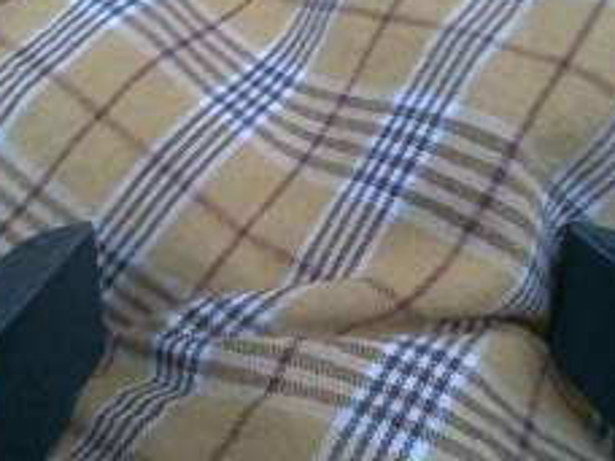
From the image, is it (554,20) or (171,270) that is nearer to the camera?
(171,270)

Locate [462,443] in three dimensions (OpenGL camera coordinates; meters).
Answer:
(0.023, -0.031, -0.088)

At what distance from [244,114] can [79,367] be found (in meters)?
0.07

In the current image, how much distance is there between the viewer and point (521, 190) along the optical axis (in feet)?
0.37

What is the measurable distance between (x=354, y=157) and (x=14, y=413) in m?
0.09

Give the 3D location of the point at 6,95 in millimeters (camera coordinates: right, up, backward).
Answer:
(-73, 33, -137)

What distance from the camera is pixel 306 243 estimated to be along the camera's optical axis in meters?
0.13

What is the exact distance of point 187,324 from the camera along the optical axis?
3.89 inches

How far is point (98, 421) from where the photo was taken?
92 millimetres

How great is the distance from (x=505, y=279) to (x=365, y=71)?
65 mm

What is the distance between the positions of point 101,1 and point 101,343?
99mm

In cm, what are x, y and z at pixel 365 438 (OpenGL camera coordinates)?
(0.8, -3.1, -8.7)

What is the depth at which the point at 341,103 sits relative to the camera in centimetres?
14.0

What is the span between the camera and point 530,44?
0.434ft

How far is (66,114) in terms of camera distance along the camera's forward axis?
13.6 cm

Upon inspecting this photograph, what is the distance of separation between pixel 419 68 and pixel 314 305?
0.06m

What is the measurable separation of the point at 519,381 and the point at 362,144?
0.202 feet

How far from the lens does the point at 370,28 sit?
144 mm

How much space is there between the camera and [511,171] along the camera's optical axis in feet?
0.39

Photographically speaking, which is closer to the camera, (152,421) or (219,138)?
(152,421)

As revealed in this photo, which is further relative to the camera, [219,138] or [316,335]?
[219,138]
